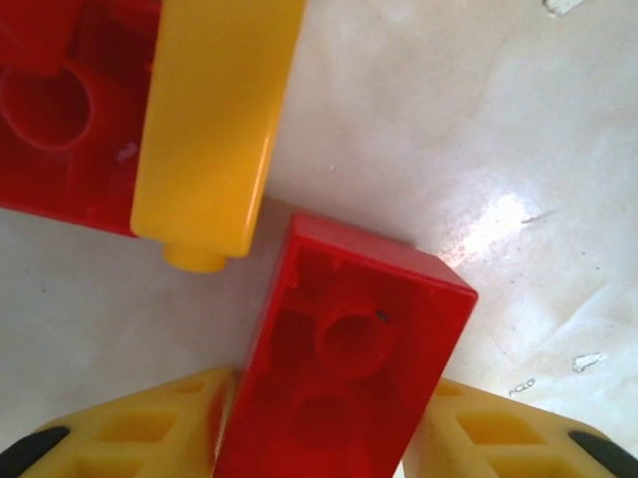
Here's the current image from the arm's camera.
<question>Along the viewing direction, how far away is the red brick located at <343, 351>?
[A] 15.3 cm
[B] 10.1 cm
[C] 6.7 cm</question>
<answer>C</answer>
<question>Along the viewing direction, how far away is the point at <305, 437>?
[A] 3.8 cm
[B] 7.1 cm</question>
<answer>B</answer>
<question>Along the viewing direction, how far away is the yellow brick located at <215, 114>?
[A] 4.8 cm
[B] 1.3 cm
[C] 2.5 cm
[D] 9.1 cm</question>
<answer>A</answer>
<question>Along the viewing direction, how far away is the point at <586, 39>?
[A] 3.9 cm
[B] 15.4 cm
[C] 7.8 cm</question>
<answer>C</answer>
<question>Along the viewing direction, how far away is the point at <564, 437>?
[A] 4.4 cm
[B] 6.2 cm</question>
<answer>B</answer>
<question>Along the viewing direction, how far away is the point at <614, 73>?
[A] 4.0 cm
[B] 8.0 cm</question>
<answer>B</answer>
